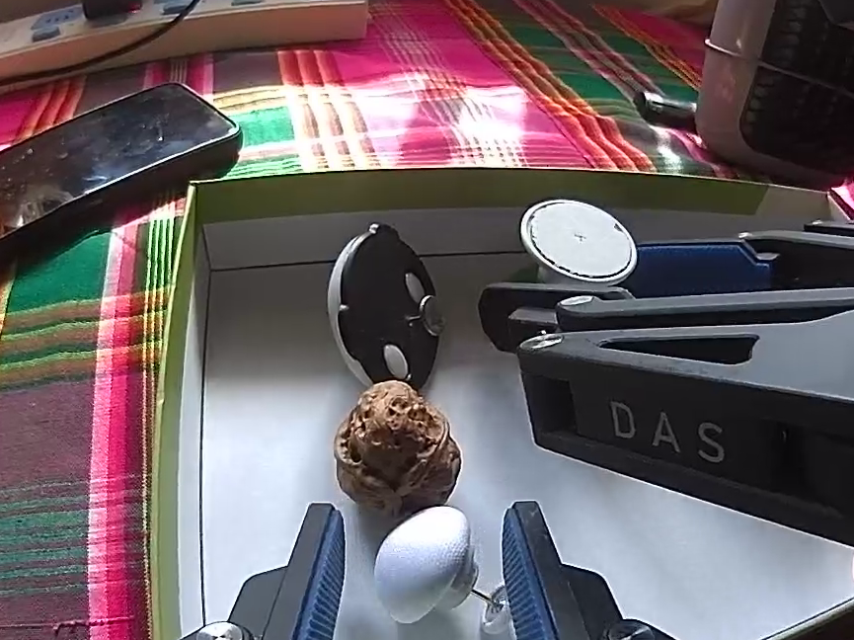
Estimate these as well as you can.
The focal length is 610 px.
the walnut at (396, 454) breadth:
2.7 cm
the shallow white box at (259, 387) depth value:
16.1 cm
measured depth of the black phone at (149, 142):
21.7 cm
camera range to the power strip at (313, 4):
30.1 cm
